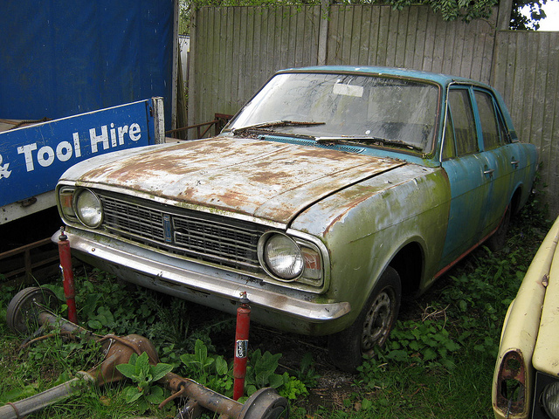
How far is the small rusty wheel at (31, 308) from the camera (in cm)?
306.4
